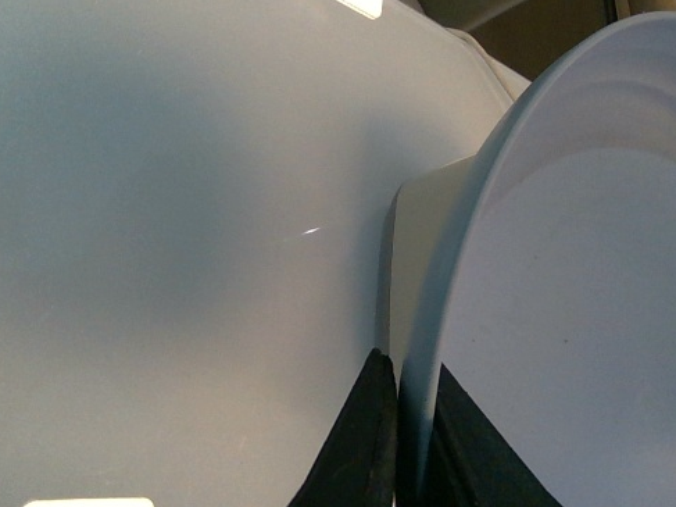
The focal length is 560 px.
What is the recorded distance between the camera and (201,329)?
0.39 metres

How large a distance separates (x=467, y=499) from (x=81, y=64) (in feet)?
1.32

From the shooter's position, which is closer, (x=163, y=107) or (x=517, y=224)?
(x=517, y=224)

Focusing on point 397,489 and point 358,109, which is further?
point 358,109

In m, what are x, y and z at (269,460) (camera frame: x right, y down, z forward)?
(-0.049, 0.150, 0.403)

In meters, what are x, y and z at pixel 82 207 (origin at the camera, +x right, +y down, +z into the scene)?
(-0.167, -0.030, 0.365)

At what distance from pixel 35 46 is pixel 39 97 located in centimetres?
3.7

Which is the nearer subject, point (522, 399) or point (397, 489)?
point (397, 489)

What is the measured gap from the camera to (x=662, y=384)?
158 mm

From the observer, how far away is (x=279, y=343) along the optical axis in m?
0.43

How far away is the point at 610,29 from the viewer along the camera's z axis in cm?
11.8

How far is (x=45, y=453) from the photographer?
1.057 feet

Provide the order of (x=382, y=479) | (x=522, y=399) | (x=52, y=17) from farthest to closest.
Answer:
(x=52, y=17) > (x=522, y=399) > (x=382, y=479)

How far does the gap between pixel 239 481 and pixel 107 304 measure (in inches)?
5.94

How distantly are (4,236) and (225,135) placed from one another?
0.573 feet

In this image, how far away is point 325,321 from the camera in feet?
1.49

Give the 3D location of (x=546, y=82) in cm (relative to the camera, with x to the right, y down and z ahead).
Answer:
(3.8, -3.1, 10.0)

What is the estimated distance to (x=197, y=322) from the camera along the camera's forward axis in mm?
393

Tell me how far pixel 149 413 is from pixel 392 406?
1.042ft

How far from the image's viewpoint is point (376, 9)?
0.58 metres

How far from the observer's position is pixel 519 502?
65 millimetres

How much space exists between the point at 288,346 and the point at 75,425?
156 mm

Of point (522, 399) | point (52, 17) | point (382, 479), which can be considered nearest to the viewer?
point (382, 479)
